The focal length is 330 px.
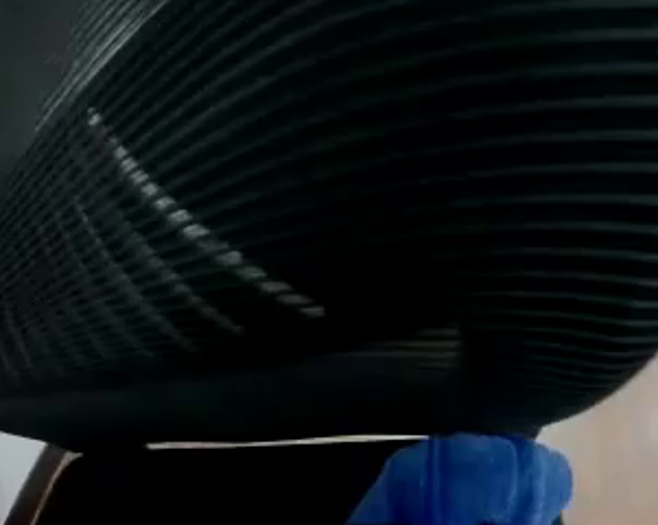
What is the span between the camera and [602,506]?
339 mm

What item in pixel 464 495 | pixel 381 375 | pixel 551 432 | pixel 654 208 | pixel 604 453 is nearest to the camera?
pixel 654 208

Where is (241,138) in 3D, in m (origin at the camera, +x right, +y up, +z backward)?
(-0.022, 0.030, -0.085)

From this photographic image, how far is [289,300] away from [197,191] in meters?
0.036

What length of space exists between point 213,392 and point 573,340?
14.9 cm

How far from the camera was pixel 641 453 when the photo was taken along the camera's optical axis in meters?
0.378

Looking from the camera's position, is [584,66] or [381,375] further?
[381,375]

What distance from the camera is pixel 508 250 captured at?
2.34 inches

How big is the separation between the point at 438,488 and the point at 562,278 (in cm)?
8.1

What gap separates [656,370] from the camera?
52.2 cm

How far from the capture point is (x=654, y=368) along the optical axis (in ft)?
1.743

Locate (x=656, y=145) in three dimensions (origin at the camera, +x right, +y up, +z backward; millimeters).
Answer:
(49, 24, -38)

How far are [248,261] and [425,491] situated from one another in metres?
0.090

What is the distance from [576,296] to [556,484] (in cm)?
8.7

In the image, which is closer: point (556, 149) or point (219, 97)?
point (556, 149)

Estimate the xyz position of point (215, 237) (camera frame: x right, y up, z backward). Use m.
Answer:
(-0.029, 0.007, -0.092)

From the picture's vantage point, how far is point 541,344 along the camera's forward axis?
0.220 feet

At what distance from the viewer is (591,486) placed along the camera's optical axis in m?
0.382

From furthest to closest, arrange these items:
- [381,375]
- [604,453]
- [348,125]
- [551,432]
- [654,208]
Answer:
1. [551,432]
2. [604,453]
3. [381,375]
4. [348,125]
5. [654,208]

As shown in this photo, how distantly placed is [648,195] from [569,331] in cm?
3.5

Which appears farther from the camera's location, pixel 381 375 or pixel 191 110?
pixel 381 375

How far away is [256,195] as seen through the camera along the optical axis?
7.9cm

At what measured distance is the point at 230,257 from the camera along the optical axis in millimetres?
92
